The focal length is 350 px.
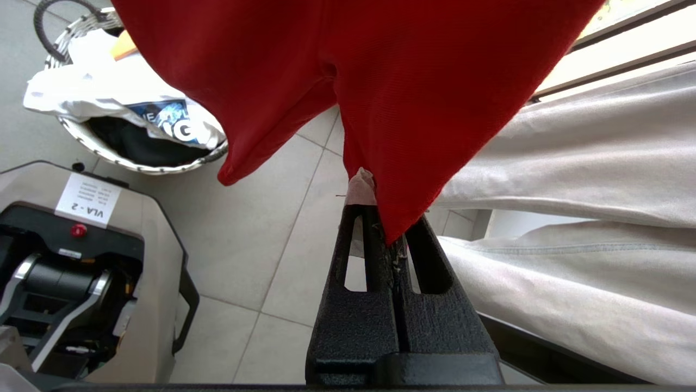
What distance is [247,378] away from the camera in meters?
1.163

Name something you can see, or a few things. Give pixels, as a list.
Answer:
- laundry basket (108, 158)

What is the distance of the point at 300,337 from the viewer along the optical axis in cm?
124.6
